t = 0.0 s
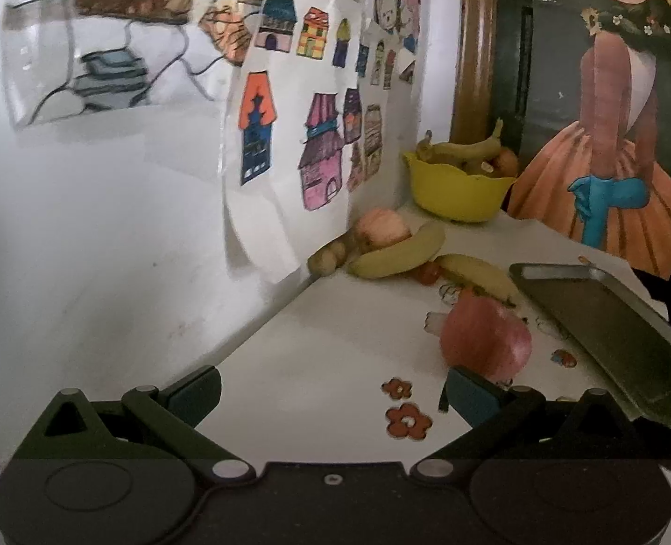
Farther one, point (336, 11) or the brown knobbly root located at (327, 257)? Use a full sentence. Seen from the camera, of point (336, 11) and the brown knobbly root located at (327, 257) the further one is the brown knobbly root located at (327, 257).
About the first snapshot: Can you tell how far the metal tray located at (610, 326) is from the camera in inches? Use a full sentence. Measured from the camera, the metal tray located at (610, 326) is 12.7 inches away.
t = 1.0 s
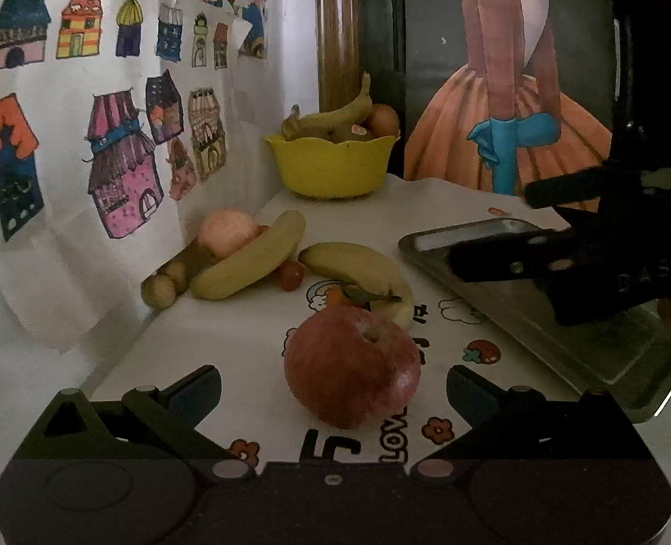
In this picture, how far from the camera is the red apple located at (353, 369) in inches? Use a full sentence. The depth of the red apple located at (353, 369) is 6.2 inches.
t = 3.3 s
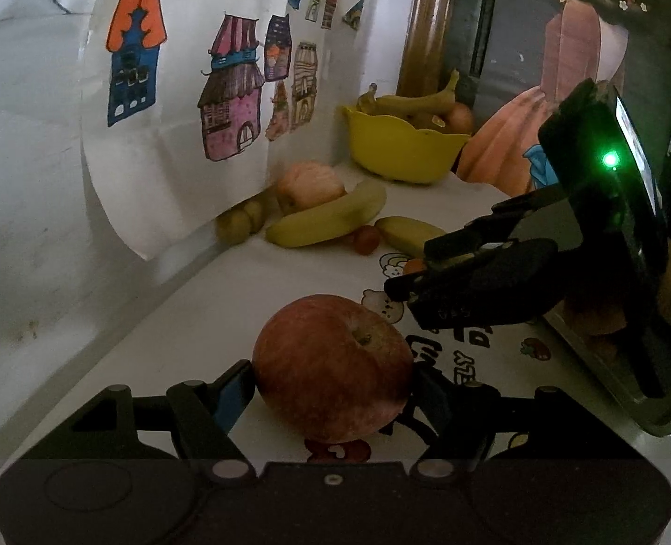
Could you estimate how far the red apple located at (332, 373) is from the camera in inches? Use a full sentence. The distance from the camera to the red apple located at (332, 373) is 4.7 inches.
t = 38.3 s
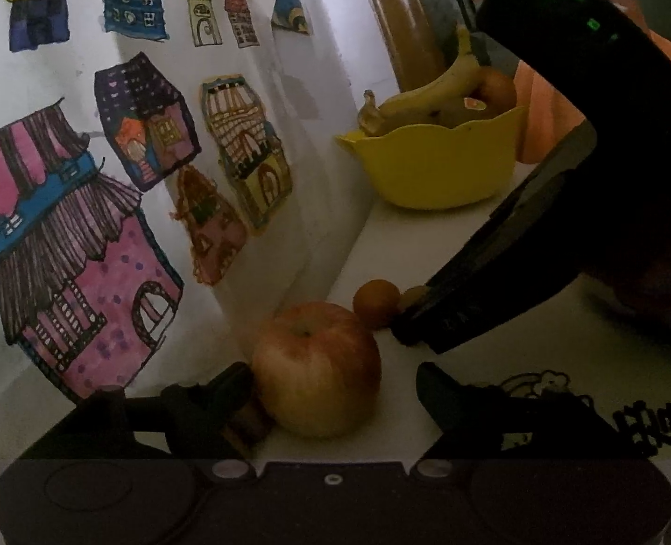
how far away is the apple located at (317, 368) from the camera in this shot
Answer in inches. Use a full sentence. The depth at the apple located at (317, 368) is 5.5 inches.
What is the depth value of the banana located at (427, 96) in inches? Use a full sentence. The distance between the camera and the banana located at (427, 96) comes out to 13.1 inches.
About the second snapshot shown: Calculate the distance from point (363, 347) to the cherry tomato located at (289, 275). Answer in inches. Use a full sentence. distance from point (363, 347) to the cherry tomato located at (289, 275) is roughly 6.1 inches
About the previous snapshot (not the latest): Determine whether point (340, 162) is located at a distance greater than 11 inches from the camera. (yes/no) yes
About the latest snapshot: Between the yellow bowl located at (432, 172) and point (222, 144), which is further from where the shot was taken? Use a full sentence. Looking at point (222, 144) and the yellow bowl located at (432, 172), the one further back is the yellow bowl located at (432, 172).
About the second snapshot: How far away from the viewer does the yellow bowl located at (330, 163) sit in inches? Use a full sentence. Relative to the camera, the yellow bowl located at (330, 163) sits at a depth of 18.5 inches.
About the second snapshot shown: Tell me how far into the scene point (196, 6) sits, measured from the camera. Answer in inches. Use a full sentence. The distance between the camera and point (196, 6) comes out to 10.6 inches.
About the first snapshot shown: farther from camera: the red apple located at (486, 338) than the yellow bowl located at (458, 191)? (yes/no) no
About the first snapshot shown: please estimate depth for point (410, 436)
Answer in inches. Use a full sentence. The distance from the camera to point (410, 436) is 7.9 inches.
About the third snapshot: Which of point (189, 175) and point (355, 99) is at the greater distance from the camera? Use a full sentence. From the camera's viewpoint, the farther of point (189, 175) and point (355, 99) is point (355, 99).
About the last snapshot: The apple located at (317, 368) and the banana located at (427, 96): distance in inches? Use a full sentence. Measured in 3D, the distance from the apple located at (317, 368) to the banana located at (427, 96) is 12.5 inches.
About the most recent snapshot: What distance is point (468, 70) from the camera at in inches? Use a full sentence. Point (468, 70) appears at a camera distance of 11.6 inches.
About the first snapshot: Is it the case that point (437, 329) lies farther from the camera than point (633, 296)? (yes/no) no
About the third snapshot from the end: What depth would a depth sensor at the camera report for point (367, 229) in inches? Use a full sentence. The photo places point (367, 229) at a depth of 17.2 inches.
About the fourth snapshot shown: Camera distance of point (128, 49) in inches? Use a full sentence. The distance from the camera to point (128, 49) is 4.8 inches.
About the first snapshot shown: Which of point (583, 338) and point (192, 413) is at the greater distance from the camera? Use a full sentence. Measured from the camera, the farther of point (583, 338) and point (192, 413) is point (583, 338).
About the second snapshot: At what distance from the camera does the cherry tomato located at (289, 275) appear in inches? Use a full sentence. The distance from the camera to the cherry tomato located at (289, 275) is 12.1 inches.
